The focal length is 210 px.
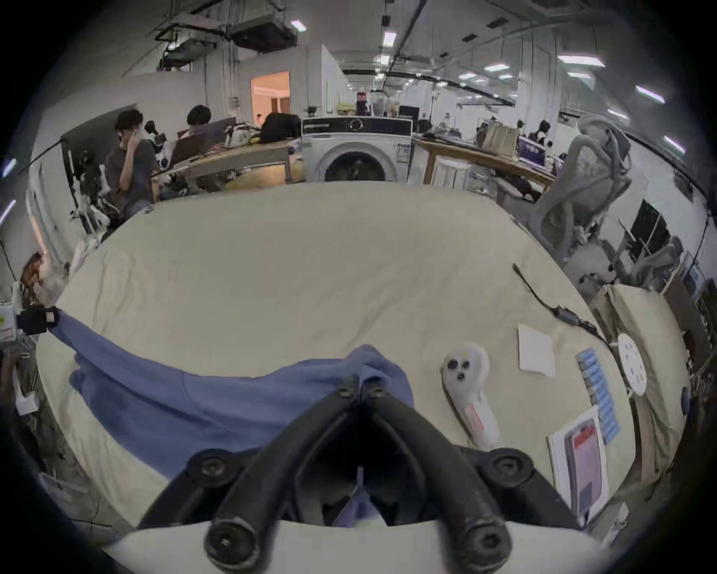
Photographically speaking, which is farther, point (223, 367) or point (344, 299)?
point (344, 299)

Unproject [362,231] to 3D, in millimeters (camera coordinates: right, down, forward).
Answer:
(9, -132, 497)

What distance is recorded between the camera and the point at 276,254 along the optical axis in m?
0.428

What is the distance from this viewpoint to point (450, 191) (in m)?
0.799

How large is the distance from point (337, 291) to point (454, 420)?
259 mm

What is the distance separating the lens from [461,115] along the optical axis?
484.8cm

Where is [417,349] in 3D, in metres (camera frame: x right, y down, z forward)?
(0.081, 0.085, 0.277)

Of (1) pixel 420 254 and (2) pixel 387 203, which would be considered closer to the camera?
(1) pixel 420 254

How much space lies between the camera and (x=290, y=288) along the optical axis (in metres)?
0.356

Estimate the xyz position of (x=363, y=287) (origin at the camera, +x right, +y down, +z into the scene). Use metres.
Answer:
(0.008, 0.001, 0.360)

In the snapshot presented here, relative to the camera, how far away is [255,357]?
0.260 m

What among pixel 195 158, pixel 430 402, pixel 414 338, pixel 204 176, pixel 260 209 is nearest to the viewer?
pixel 430 402

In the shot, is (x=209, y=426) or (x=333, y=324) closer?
(x=209, y=426)

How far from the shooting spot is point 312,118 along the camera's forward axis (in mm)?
868

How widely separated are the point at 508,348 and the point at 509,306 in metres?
0.099

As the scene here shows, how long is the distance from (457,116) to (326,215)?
7.634m

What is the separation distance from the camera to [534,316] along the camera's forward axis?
31.4 centimetres

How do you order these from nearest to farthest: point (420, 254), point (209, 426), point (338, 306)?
point (209, 426) < point (338, 306) < point (420, 254)

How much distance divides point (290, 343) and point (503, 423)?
30.9 centimetres

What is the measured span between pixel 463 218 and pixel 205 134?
60.63 inches

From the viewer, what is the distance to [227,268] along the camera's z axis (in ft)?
1.291

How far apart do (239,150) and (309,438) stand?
4.142 ft

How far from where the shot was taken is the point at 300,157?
3.510ft
